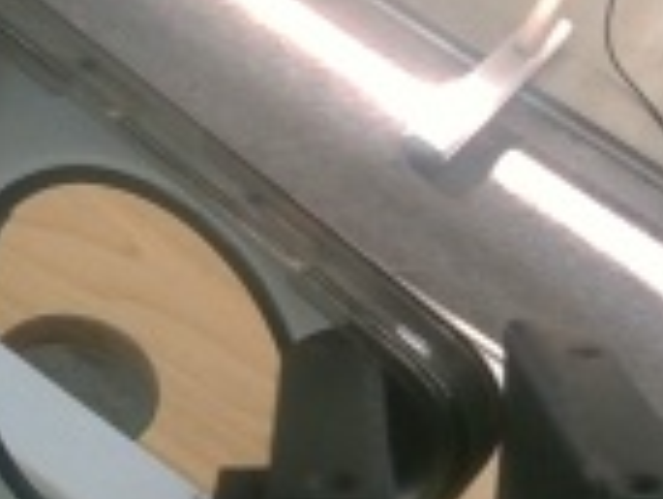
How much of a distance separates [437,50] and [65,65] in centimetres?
157.0

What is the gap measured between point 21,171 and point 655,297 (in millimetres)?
1396

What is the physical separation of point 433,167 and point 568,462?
1.38 metres

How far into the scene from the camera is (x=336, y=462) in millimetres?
80

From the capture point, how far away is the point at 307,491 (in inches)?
2.99

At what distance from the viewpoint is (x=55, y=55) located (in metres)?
0.11

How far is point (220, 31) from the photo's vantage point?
58.52 inches

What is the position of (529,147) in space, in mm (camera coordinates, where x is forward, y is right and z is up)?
(1553, 289, 144)

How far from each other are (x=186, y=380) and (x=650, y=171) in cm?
142.6

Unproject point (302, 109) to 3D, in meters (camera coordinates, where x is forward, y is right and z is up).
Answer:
(1.440, -0.039, 0.184)

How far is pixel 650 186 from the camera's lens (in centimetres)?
160.2

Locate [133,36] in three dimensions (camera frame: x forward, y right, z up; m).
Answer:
(1.421, -0.261, 0.276)

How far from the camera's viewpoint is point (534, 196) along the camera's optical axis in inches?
58.36

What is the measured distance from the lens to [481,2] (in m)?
1.78

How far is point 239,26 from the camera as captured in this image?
150.9cm

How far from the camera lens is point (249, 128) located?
1378 millimetres
